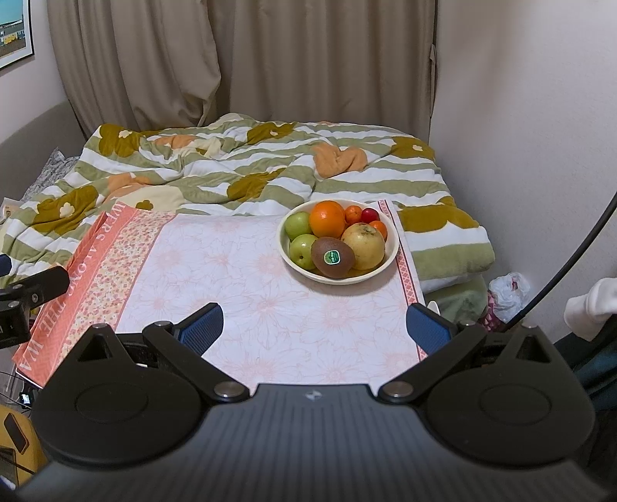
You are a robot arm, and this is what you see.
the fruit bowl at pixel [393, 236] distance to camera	46.5 centimeters
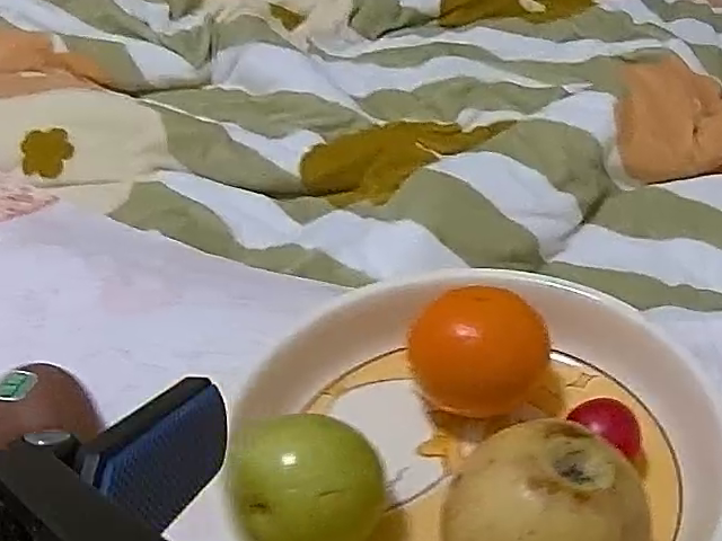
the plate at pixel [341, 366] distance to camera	36.1 centimeters
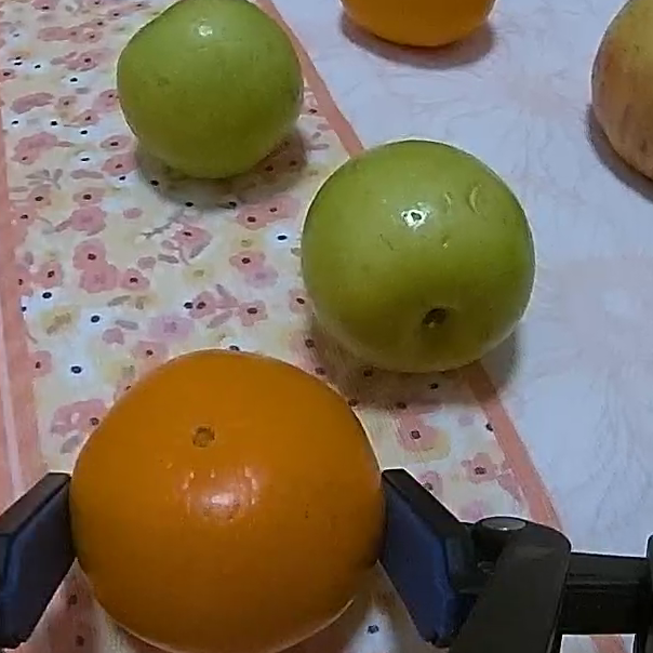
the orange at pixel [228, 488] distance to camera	12.2 centimeters
